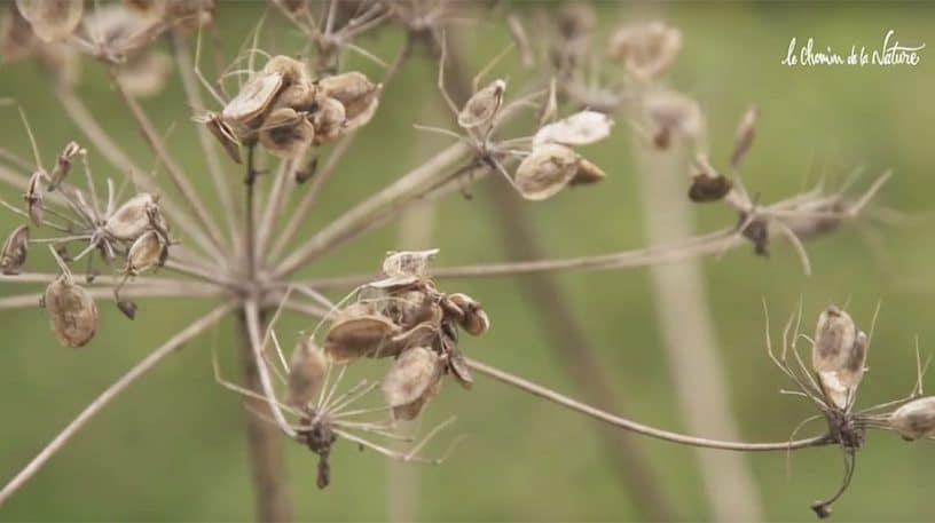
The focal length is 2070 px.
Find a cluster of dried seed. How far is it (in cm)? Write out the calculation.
Position in the image: (292, 109)
Edge pixels: (207, 125), (379, 90)
Apparent size = sqrt((379 - 207)**2 + (125 - 90)**2) = 176 px
Real size ~ 2.1 cm
Depth = focal length * real size / apparent size = 2070 * 2.1 / 176 = 24.7 cm
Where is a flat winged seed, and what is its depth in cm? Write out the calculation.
Position in the image: (575, 129)
Edge pixels: (533, 139), (612, 123)
Apparent size = sqrt((612 - 533)**2 + (139 - 123)**2) = 81 px
Real size ~ 1.0 cm
Depth = focal length * real size / apparent size = 2070 * 1.0 / 81 = 25.6 cm
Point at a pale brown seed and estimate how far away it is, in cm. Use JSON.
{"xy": [411, 381], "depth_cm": 23.0}
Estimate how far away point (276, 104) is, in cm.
24.5
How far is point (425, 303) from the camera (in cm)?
23.3
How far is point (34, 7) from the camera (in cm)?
27.2
